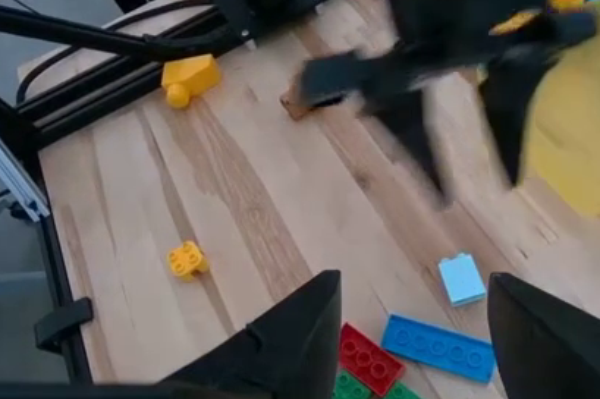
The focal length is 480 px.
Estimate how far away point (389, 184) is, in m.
0.51
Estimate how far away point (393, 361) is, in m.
0.40
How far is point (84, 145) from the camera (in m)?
0.61
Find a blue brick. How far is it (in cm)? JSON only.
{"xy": [424, 343], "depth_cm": 40.9}
